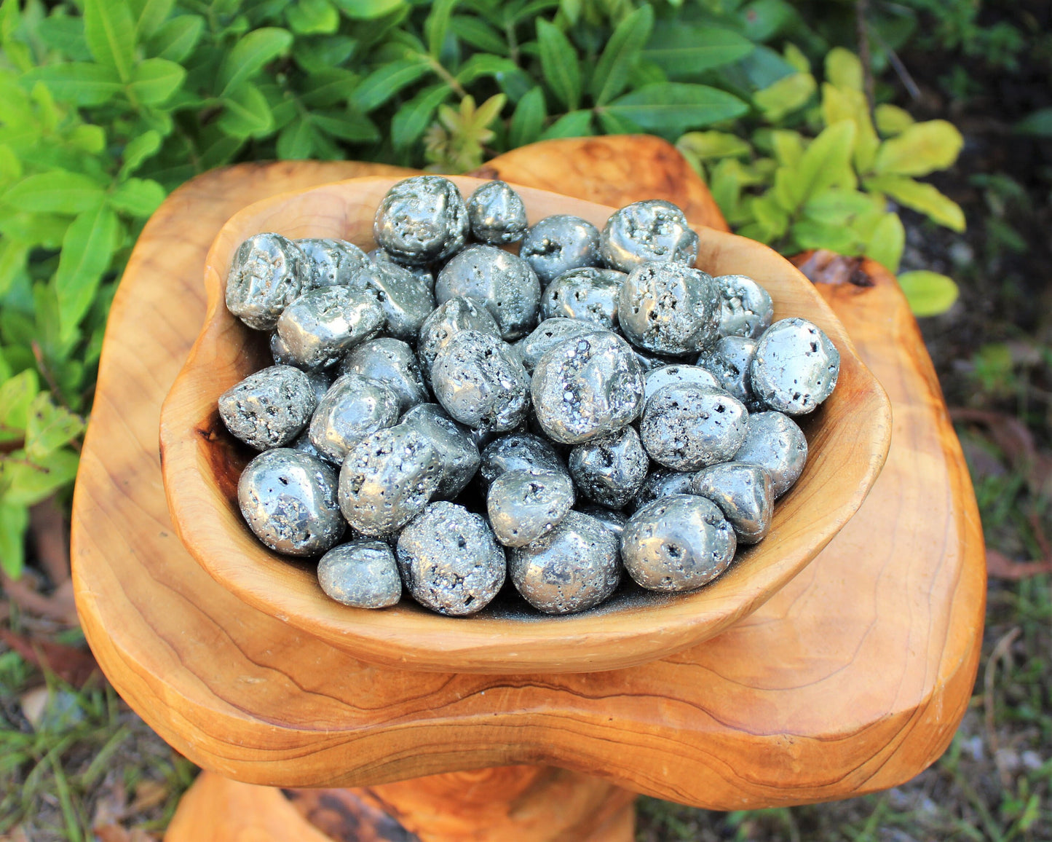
Before I go further, how long is the pile of stones at column 513, row 403? (in millimeters)
Approx. 149 mm.
How wide do my fingers need to spread to hold the round pyrite nugget at column 678, row 543? (in millimeters)
Approx. 27 mm.
the green leaf at column 676, row 106, width
(in millimeters)
Approx. 17 mm.
What's the physical length of the green leaf at column 676, row 106? (in millimeters)
Approx. 48 mm.
Let me know the depth of the green leaf at column 676, row 106. (in millimeters)
Approx. 433 mm.
What would the wooden bowl at column 503, row 619 measure tip to tip? (in millimeters)
Approx. 168 mm.
how far away is the wooden bowl at column 503, row 619 from the camera in this shot
(in millimeters)
Approx. 300 mm.
